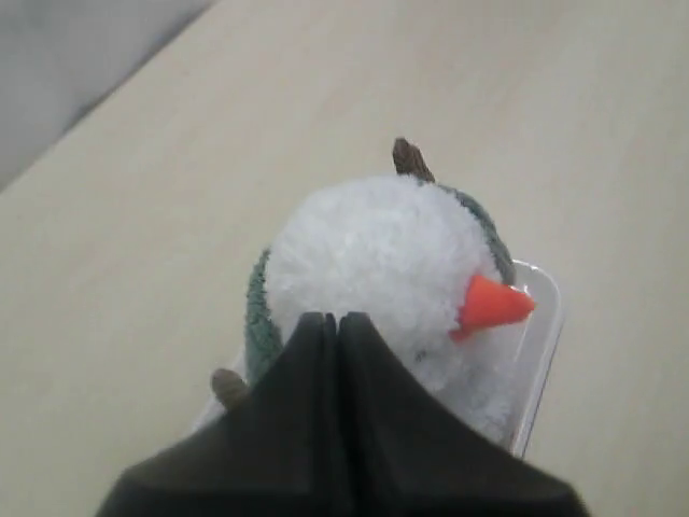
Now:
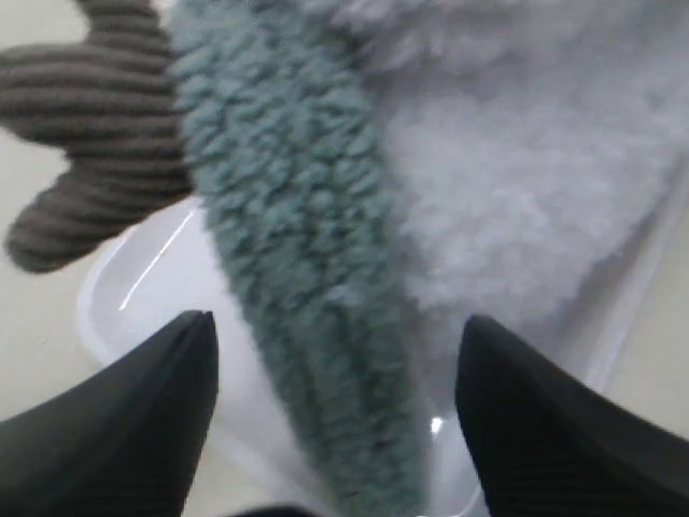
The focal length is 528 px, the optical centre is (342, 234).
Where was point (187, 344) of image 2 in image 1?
on the gripper
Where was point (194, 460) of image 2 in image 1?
on the gripper
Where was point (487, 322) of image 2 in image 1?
on the gripper
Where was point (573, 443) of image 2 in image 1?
on the gripper
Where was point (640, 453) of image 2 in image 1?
on the gripper
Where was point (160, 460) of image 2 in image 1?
on the gripper
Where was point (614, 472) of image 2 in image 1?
on the gripper
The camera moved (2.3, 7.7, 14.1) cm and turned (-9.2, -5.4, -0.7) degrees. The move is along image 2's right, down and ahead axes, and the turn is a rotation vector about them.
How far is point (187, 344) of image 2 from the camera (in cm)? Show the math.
In image 1: it moves with the camera, so can't triangulate
Estimated depth ≈ 9.9 cm
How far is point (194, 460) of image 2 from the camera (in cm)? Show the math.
In image 1: it moves with the camera, so can't triangulate
Estimated depth ≈ 10.9 cm
